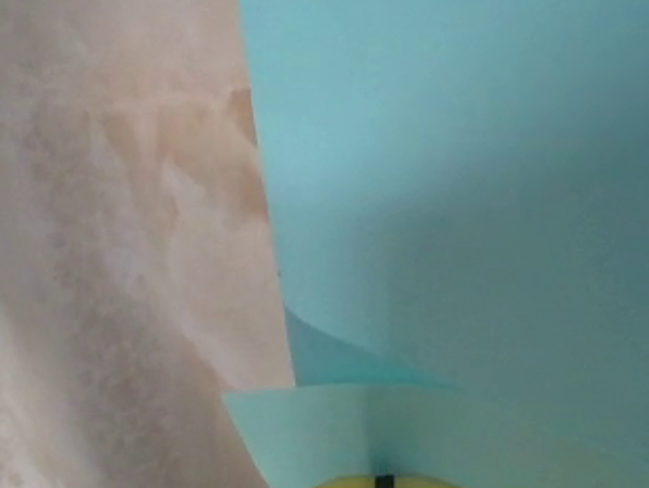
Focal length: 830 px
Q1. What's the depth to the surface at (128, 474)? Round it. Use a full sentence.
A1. Looking through the camera, the surface at (128, 474) is about 17 cm away.

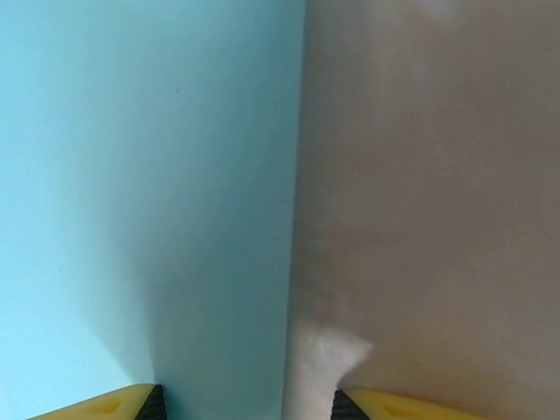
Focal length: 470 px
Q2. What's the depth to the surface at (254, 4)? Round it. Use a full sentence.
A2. Looking through the camera, the surface at (254, 4) is about 7 cm away.

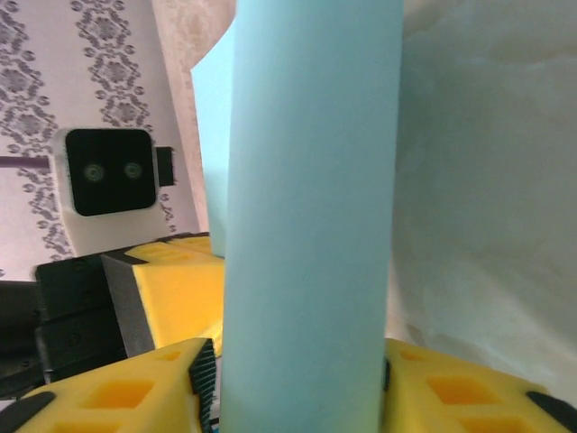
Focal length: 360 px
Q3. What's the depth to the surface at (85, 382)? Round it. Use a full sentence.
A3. Looking through the camera, the surface at (85, 382) is about 7 cm away.

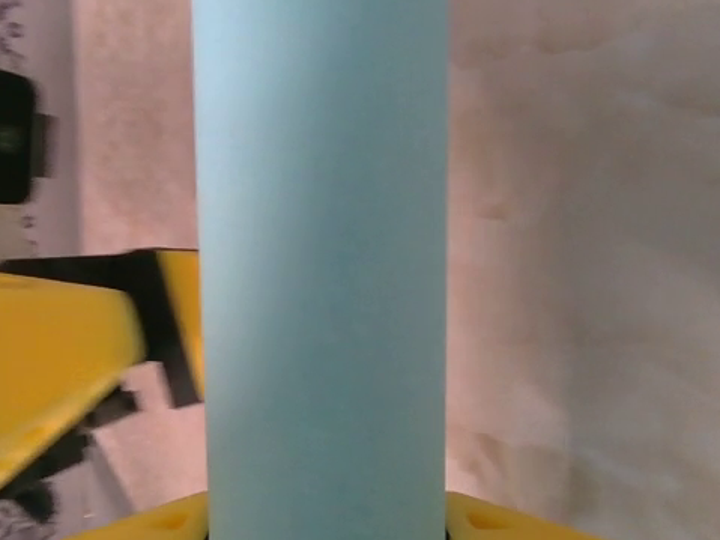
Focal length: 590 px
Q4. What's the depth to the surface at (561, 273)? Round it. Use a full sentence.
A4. Looking through the camera, the surface at (561, 273) is about 15 cm away.

